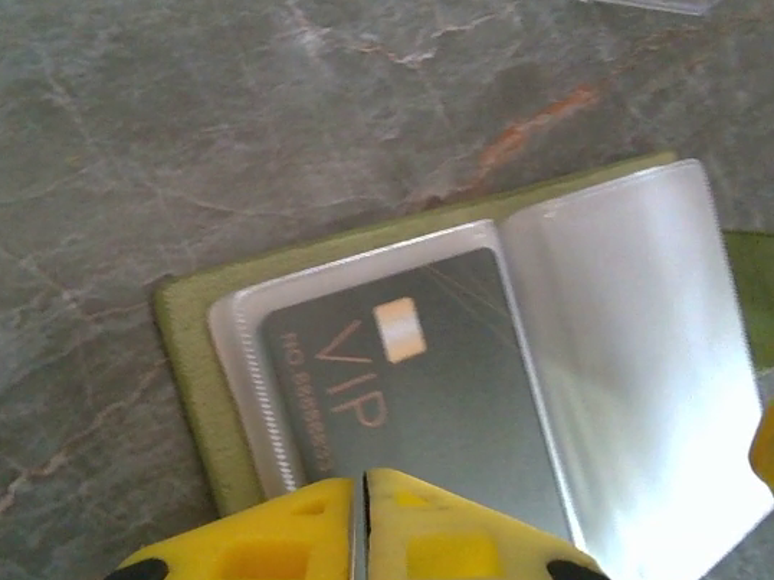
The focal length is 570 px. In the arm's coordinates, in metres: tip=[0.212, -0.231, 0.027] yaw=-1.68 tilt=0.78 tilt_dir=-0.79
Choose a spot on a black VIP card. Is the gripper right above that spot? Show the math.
Black VIP card: at (399, 370)
Spot straight below the gripper: (312, 483)
Gap right in the image: about 0.013 m
Gap up in the image: about 0.022 m
Image right, in the arm's axes = (cos(yaw), sin(yaw)) = (cos(-1.68), sin(-1.68)) = (-0.109, -0.994)
Image up, in the arm's axes = (-sin(yaw), cos(yaw)) = (0.994, -0.109)
Move = gap right * image right + gap up * image up = 0.013 * (-0.109, -0.994) + 0.022 * (0.994, -0.109) = (0.020, -0.015) m
Target = tip + move = (0.212, -0.231) + (0.020, -0.015) = (0.232, -0.246) m
Distance to move = sqrt(0.020^2 + (-0.015)^2) = 0.025 m
Lined up (within 0.02 m)? 0.025 >= 0.02, so no
